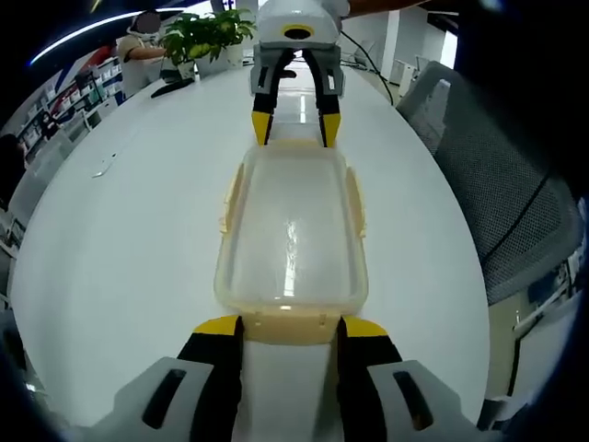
Input: What's the distance to the point at 433,112 from the camera position? Give it in mm. Reply in plain English.
Output: From the lens, the point at 433,112 is about 264 mm away.
Input: How far away does the point at 337,227 sit from the point where this was shot? Give it in mm. Reply in plain English.
Output: Along the camera's viewing axis, the point at 337,227 is 157 mm out.
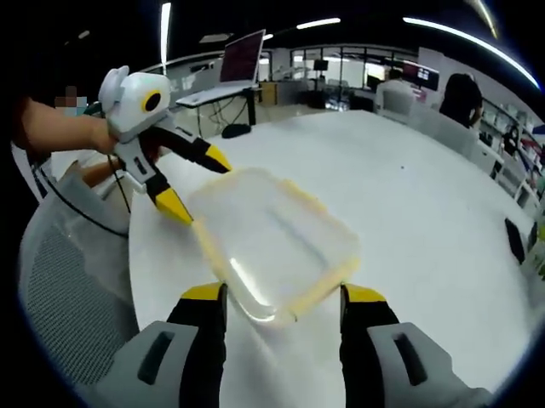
Input: What's the distance to the point at 386,147 from the camera position? Give it in mm. Reply in plain English.
Output: From the lens, the point at 386,147 is about 464 mm away.
Input: How far away does the point at 180,101 sit from the point where this was shot? Give it in mm. Reply in plain English.
Output: Along the camera's viewing axis, the point at 180,101 is 583 mm out.
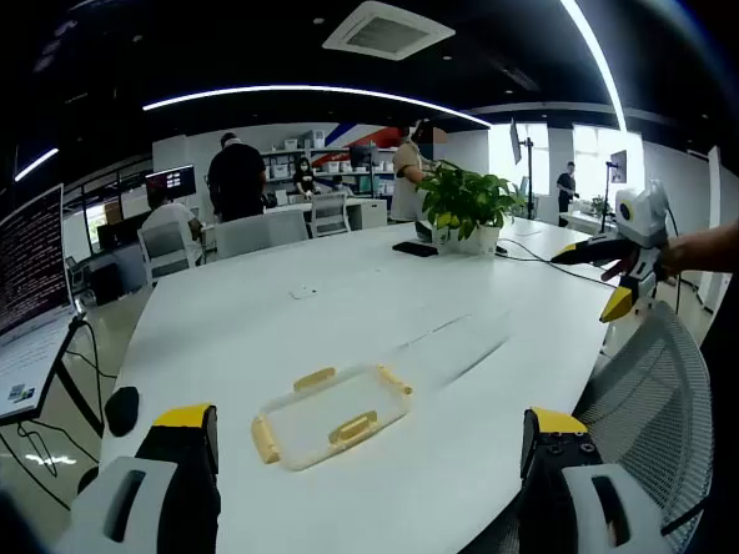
Input: What's the distance to the point at 538,170 from the camera position? Give it in mm. Reply in plain English.
Output: From the lens, the point at 538,170 is about 4663 mm away.
Input: How far away does the point at 559,361 sit from the point where this was shot? Give it in mm. Reply in plain English.
Output: Along the camera's viewing axis, the point at 559,361 is 337 mm out.
